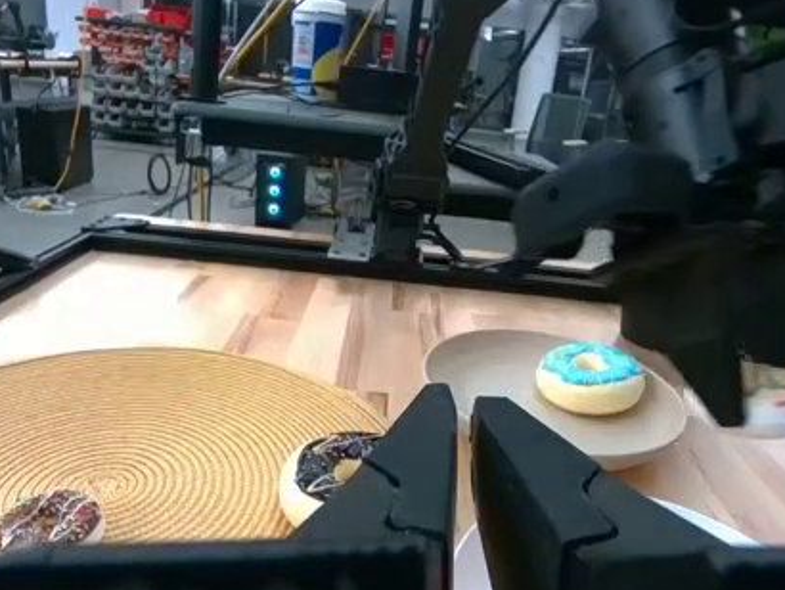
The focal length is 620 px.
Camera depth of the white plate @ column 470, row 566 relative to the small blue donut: closer.
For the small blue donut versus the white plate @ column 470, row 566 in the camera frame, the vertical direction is up.
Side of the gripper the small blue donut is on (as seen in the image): right
